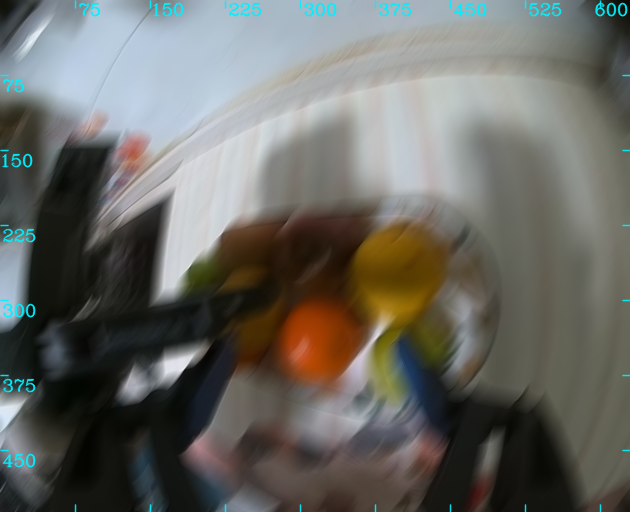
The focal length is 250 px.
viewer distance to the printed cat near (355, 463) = 0.183 m
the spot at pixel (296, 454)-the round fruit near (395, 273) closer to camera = the round fruit near (395, 273)
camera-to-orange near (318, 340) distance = 0.161 m
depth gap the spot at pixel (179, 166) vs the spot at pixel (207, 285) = 0.223 m
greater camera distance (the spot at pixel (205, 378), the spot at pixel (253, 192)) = the spot at pixel (253, 192)
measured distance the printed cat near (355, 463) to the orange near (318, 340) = 0.150 m
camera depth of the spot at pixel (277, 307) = 0.179 m
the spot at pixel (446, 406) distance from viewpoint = 0.061 m
